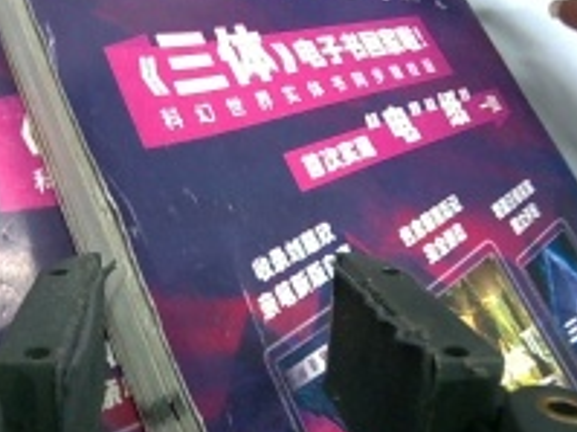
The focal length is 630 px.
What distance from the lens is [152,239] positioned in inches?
3.86

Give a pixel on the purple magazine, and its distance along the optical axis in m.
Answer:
(369, 172), 0.163 m

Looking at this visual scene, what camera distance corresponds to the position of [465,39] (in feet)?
0.771

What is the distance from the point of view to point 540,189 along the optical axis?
0.212 m

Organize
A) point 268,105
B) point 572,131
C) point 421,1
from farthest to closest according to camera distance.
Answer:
1. point 572,131
2. point 421,1
3. point 268,105

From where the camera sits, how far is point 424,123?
0.629 feet

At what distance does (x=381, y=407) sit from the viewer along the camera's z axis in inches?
3.22

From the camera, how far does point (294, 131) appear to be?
0.149 metres

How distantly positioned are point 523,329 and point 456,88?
0.082m

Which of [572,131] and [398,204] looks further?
[572,131]

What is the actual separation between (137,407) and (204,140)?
0.055 m

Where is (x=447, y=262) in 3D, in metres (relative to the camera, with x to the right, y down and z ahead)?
(0.038, 0.012, 0.163)

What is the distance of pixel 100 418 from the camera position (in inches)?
3.34

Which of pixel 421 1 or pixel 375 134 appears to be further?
pixel 421 1

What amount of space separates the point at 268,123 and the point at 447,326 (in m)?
0.075

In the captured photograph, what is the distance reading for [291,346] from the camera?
107 mm

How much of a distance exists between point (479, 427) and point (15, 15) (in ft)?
0.308

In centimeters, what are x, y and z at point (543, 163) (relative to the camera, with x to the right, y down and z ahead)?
(8.0, -1.6, 22.3)
